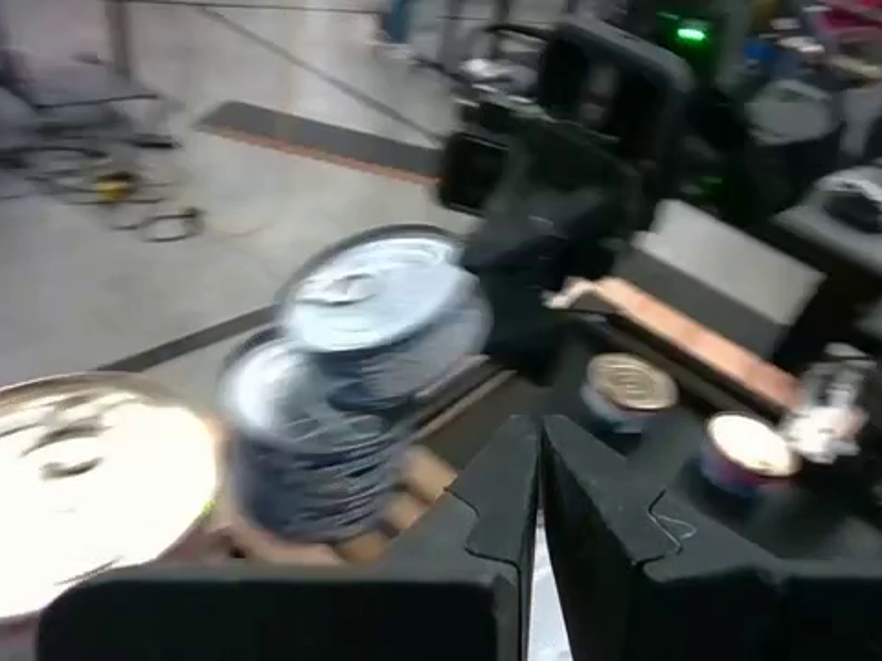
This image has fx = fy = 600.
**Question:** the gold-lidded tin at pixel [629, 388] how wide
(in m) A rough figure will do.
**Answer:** 0.08 meters

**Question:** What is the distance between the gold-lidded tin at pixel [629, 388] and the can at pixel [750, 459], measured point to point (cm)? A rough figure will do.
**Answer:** 14 centimeters

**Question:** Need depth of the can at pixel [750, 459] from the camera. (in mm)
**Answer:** 582 millimeters

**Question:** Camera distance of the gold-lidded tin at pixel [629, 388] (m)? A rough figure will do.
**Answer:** 0.63 meters

